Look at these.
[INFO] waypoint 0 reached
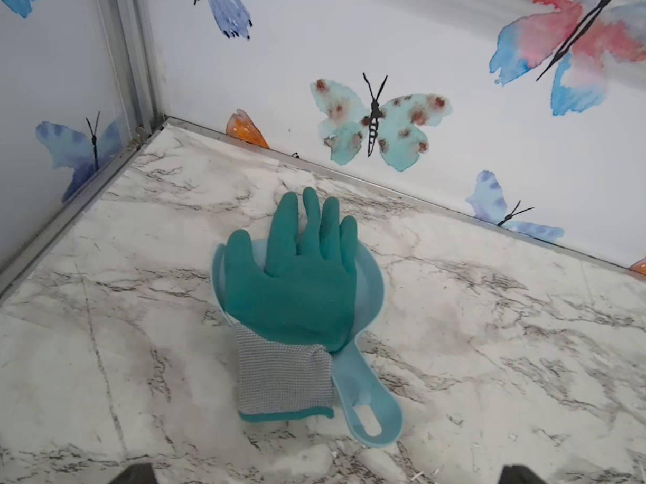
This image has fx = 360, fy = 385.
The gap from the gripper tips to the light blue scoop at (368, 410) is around 6.5in.
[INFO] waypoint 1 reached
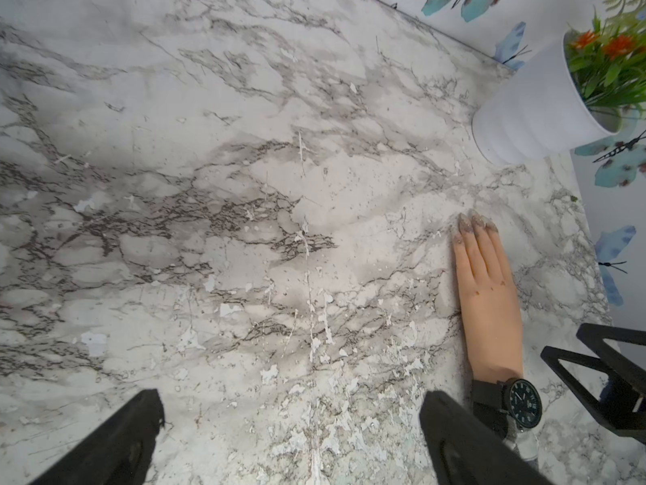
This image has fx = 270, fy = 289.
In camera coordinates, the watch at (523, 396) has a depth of 10.3in.
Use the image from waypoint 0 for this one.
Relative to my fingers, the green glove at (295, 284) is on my left.
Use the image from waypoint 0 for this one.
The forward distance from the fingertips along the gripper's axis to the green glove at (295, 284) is 7.9in.
